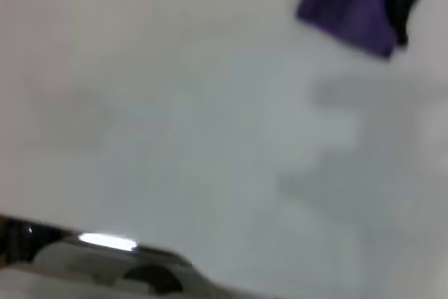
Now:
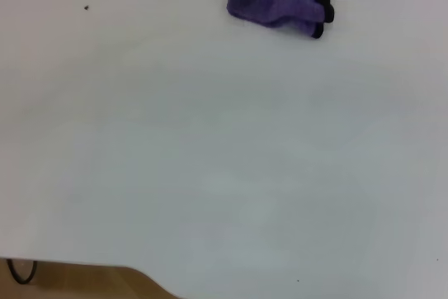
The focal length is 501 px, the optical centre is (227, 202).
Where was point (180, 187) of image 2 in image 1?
[225, 192]
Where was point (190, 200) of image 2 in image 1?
[234, 206]
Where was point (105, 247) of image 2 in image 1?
[153, 237]
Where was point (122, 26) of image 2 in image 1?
[181, 13]
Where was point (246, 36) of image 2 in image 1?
[311, 42]
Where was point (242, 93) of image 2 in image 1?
[298, 107]
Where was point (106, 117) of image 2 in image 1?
[160, 113]
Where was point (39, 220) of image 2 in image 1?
[96, 204]
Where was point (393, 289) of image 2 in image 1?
out of view
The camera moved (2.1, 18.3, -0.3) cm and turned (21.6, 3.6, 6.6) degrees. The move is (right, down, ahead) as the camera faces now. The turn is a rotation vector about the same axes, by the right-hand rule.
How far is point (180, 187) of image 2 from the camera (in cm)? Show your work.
Match in image 1: (225, 192)
Lens distortion: small
Without the rotation = (225, 192) rotated by (-21.6, -3.6, -6.6) degrees = (202, 391)
Disparity in y = 391 - 187 = 204 px
Pixels from centre = 391 - 202 = 189 px
Depth = (focal length * move down - pixels from centre * move ahead) / disparity = (501 * 18.3 - 189 * (-0.3)) / 204 = (9168.3 - (-56.7)) / 204 = 9225 / 204 = 45.2 cm
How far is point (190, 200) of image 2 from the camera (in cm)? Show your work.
Match in image 1: (234, 206)
Lens distortion: small
Without the rotation = (234, 206) rotated by (-21.6, -3.6, -6.6) degrees = (214, 406)
Disparity in y = 406 - 200 = 206 px
Pixels from centre = 406 - 202 = 204 px
Depth = (focal length * move down - pixels from centre * move ahead) / disparity = (501 * 18.3 - 204 * (-0.3)) / 206 = (9168.3 - (-61.2)) / 206 = 9229.5 / 206 = 44.8 cm
